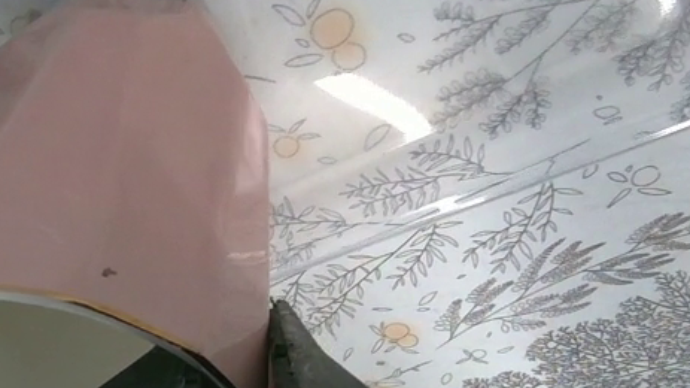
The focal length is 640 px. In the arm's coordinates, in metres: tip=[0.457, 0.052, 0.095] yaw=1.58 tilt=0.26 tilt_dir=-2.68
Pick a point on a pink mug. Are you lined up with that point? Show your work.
Pink mug: at (91, 205)
Spot straight below the gripper: (272, 140)
Gap right in the image: about -0.022 m
Gap up in the image: about 0.043 m, ignoring height (the point only appears below the landing spot because of the viewpoint)
Image right, in the arm's axes = (cos(yaw), sin(yaw)) = (cos(1.58), sin(1.58)) = (-0.009, 1.000)
Image up, in the arm's axes = (-sin(yaw), cos(yaw)) = (-1.000, -0.009)
Move = gap right * image right + gap up * image up = -0.022 * (-0.009, 1.000) + 0.043 * (-1.000, -0.009) = (-0.043, -0.022) m
New position = tip + move = (0.457, 0.052) + (-0.043, -0.022) = (0.414, 0.030) m
Distance to move = sqrt((-0.043)^2 + (-0.022)^2) = 0.048 m
Lined up (within 0.02 m)? 0.048 >= 0.02, so no
